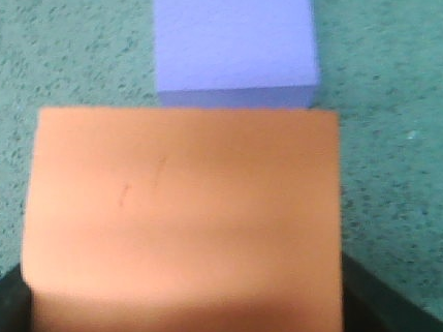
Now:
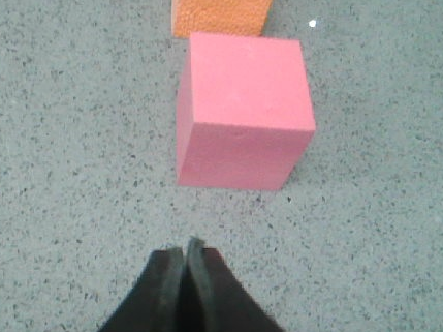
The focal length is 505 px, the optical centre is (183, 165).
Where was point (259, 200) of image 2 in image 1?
out of view
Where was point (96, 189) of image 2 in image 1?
out of view
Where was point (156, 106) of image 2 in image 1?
out of view
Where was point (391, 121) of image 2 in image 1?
out of view
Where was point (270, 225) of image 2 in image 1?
out of view
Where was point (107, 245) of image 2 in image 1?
out of view
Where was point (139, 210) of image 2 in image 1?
out of view
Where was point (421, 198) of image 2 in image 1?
out of view
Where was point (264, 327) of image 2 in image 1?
on the gripper
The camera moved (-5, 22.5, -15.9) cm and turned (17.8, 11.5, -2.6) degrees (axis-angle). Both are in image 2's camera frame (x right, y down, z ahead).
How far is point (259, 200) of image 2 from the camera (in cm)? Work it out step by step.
Match in image 1: out of view, so can't triangulate
Estimated depth ≈ 28.5 cm
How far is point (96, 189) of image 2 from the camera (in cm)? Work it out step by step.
Match in image 1: out of view, so can't triangulate
Estimated depth ≈ 27.4 cm
